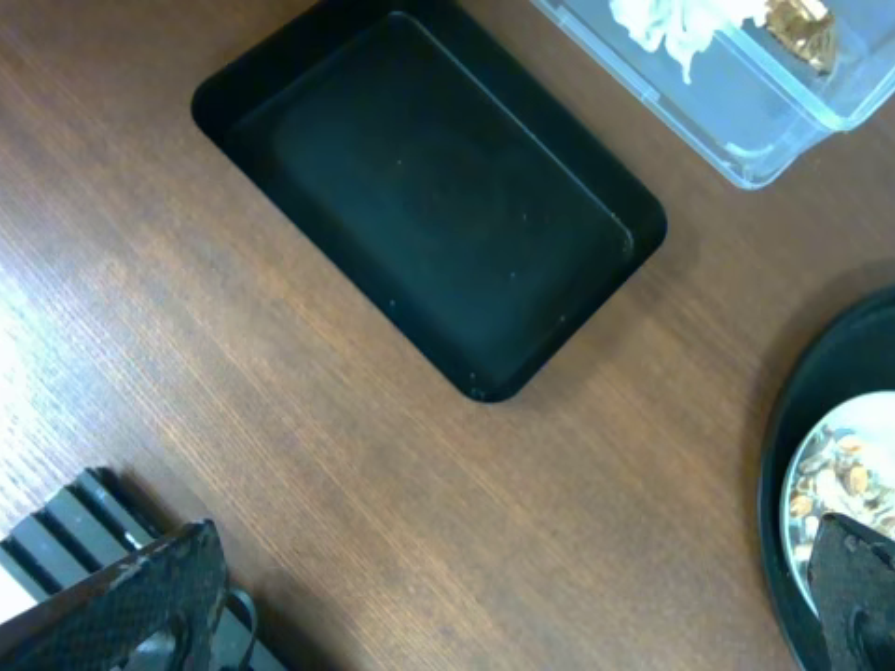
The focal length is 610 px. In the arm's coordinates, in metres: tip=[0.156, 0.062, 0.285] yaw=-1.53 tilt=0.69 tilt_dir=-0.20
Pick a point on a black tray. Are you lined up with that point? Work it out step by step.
Black tray: at (474, 211)
Where the gripper would land if lowered vertically: (431, 483)
Error right in the image ≈ 0.024 m
Error up in the image ≈ 0.186 m
Image right, in the arm's axes = (cos(yaw), sin(yaw)) = (cos(-1.53), sin(-1.53)) = (0.041, -0.999)
Image up, in the arm's axes = (-sin(yaw), cos(yaw)) = (0.999, 0.041)
Move = error right × image right + error up × image up = 0.024 × (0.041, -0.999) + 0.186 × (0.999, 0.041) = (0.187, -0.016) m
Target = tip + move = (0.156, 0.062) + (0.187, -0.016) = (0.343, 0.046) m
Length of the move = √(0.187² + (-0.016)²) = 0.188 m
Lined up (within 0.02 m)? 0.188 ≥ 0.02, so no
